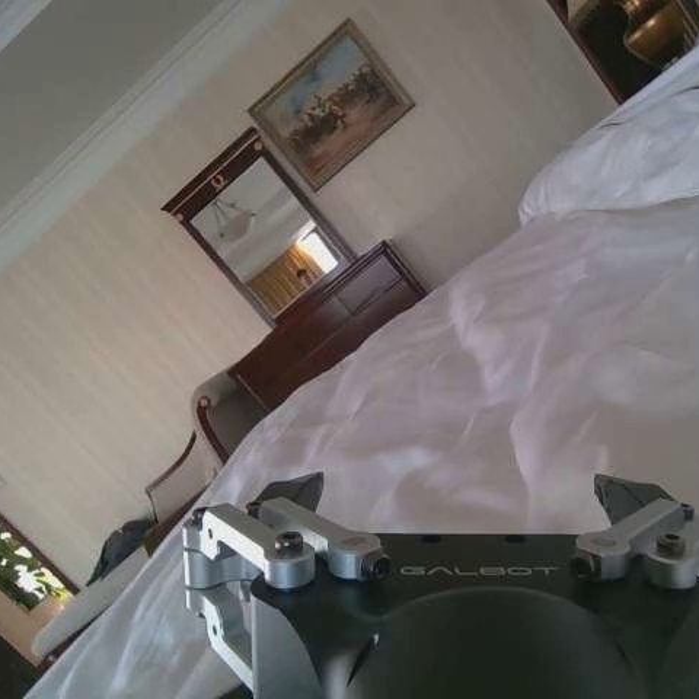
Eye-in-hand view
In camera coordinates, the gilt-framed painting has a depth of 3.4 metres.
The physical width of the gilt-framed painting comes out to 0.8 metres.
